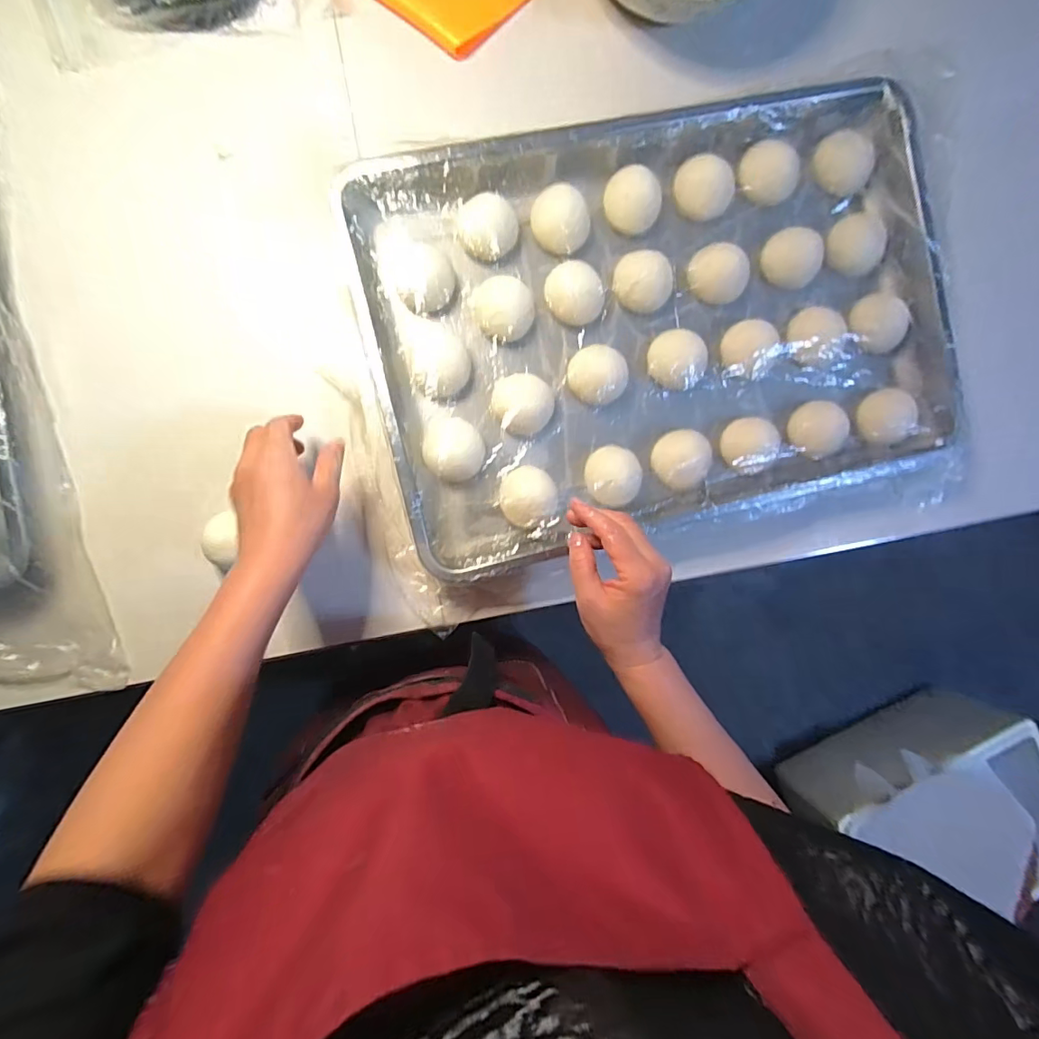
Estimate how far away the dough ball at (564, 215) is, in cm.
49.6
